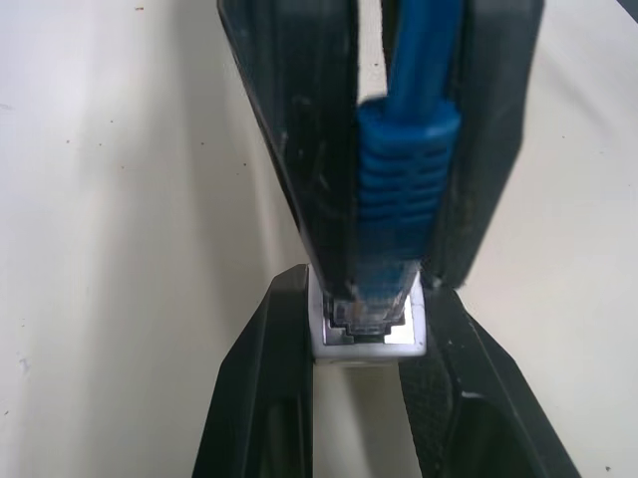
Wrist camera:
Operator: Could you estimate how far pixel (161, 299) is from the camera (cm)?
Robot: It's 11.7 centimeters away.
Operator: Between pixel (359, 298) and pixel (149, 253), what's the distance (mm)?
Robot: Just about 89 millimeters.
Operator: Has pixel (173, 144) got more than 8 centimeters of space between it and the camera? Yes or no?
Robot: Yes
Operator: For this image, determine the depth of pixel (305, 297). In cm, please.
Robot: Somewhere near 7.3 centimeters.
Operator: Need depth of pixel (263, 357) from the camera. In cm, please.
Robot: It's roughly 6.3 centimeters from the lens.
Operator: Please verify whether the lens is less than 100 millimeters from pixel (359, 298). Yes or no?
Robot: Yes
